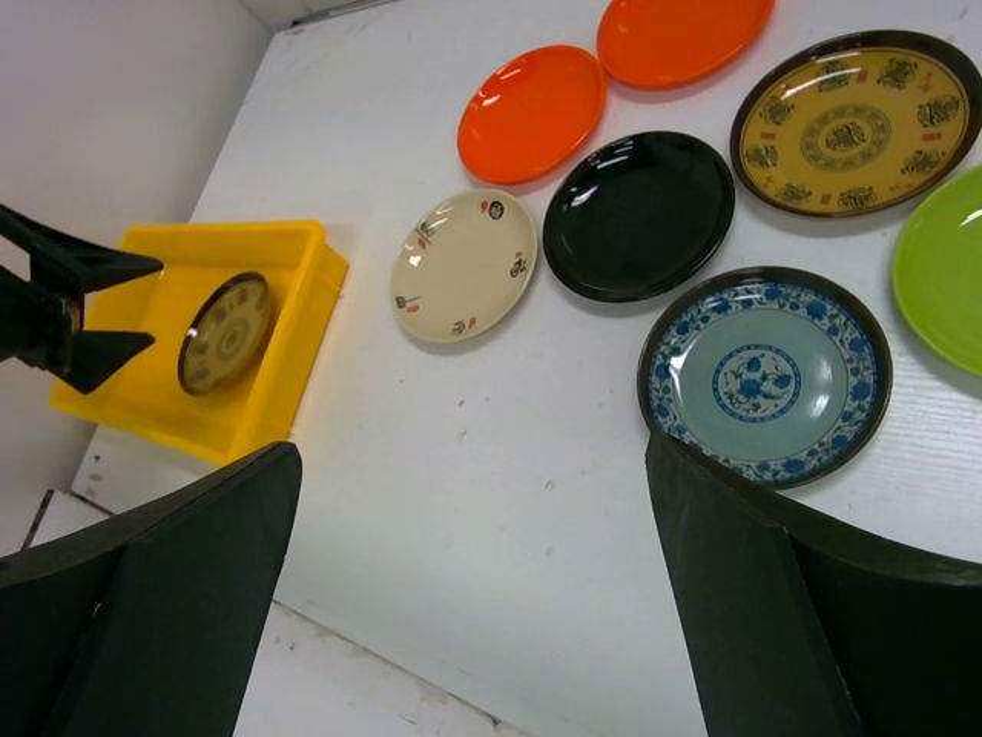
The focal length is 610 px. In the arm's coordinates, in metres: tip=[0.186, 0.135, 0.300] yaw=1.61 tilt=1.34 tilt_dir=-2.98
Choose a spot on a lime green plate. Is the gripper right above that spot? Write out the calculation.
Lime green plate: pixel (939, 246)
Spot straight below the gripper: (702, 572)
Error right in the image ≈ 0.171 m
Error up in the image ≈ 0.174 m
Image right, in the arm's axes = (cos(yaw), sin(yaw)) = (cos(1.61), sin(1.61)) = (-0.039, 0.999)
Image up, in the arm's axes = (-sin(yaw), cos(yaw)) = (-0.999, -0.039)
Move = error right * image right + error up * image up = 0.171 * (-0.039, 0.999) + 0.174 * (-0.999, -0.039) = (-0.180, 0.164) m
Goal = tip + move = (0.186, 0.135) + (-0.180, 0.164) = (0.006, 0.299) m
Length of the move = sqrt((-0.180)^2 + 0.164^2) = 0.244 m
Lined up (within 0.02 m)? 0.244 >= 0.02, so no
